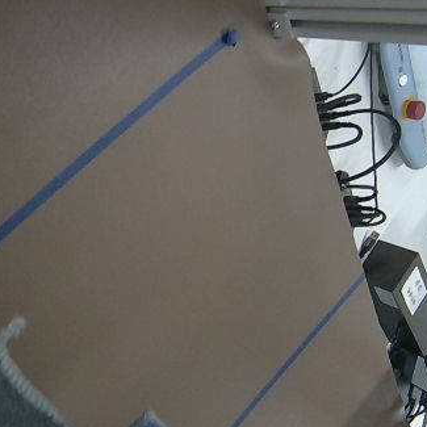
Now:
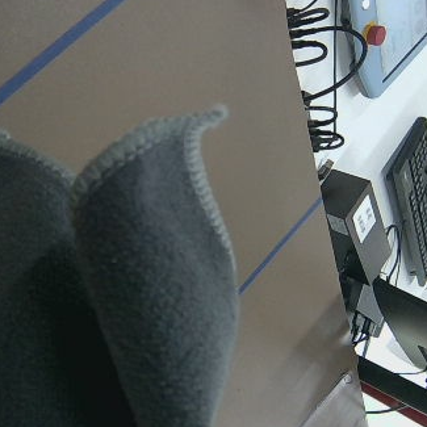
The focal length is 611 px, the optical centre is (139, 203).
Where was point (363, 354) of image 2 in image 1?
out of view
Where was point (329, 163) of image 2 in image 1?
[374, 235]
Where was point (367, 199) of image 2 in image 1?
[416, 271]
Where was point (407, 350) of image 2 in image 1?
out of view
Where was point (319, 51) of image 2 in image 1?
[355, 133]
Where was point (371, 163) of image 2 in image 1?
[420, 232]
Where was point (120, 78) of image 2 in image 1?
[149, 178]
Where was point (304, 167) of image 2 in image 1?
[342, 249]
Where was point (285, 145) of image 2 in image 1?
[321, 226]
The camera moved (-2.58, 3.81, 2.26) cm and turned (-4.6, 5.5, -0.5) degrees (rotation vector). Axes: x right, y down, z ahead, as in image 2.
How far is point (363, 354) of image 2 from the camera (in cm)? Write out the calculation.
Same point in image 1: out of view, so can't triangulate
Estimated depth ~ 116.9 cm
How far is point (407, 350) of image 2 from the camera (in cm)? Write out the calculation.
Same point in image 1: out of view, so can't triangulate
Estimated depth ~ 110.9 cm
